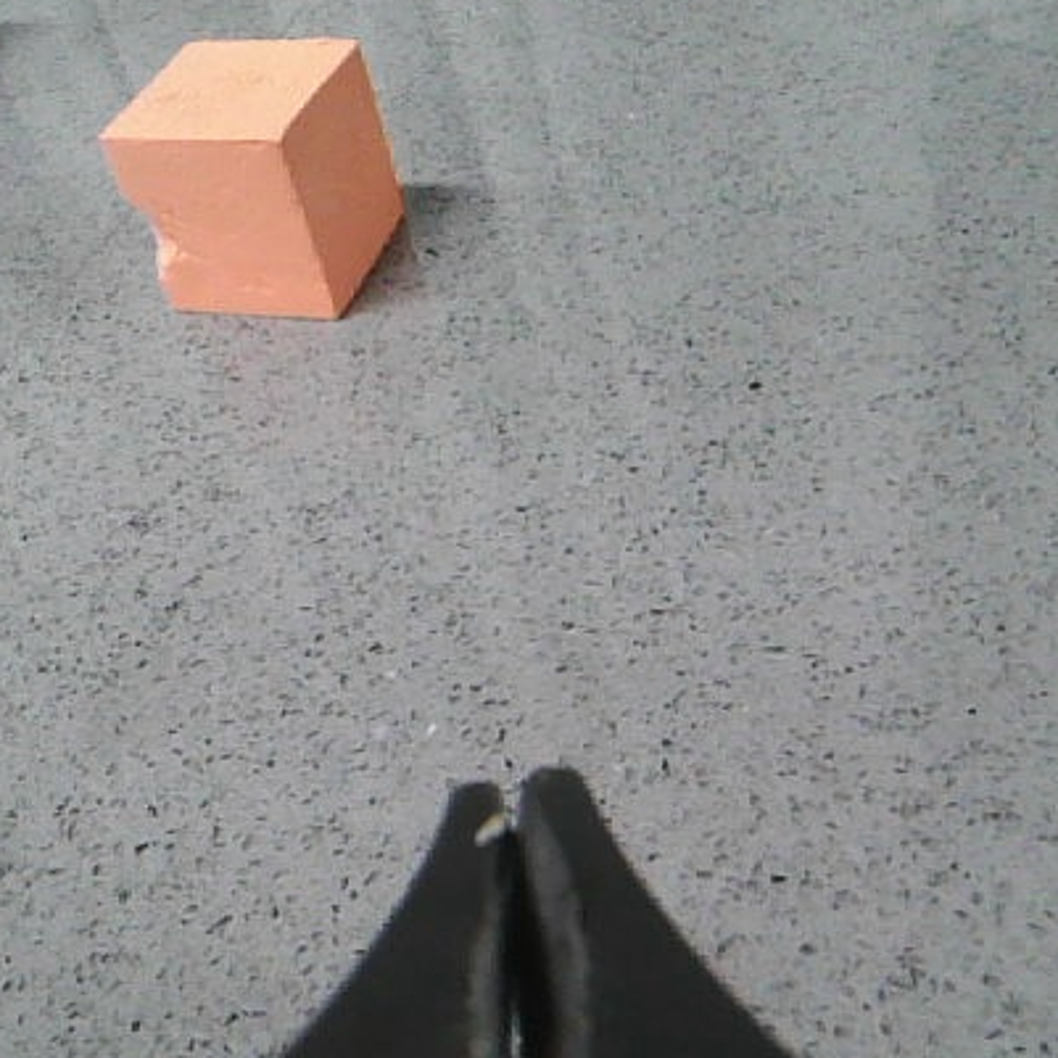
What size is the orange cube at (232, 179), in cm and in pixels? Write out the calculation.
Physical span ≈ 8.7 cm
Opposite edges: (117, 179), (394, 179)
Apparent span = 394 - 117 = 277 px
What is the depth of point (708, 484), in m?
0.324
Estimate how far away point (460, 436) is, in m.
0.352
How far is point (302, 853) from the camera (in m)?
0.267
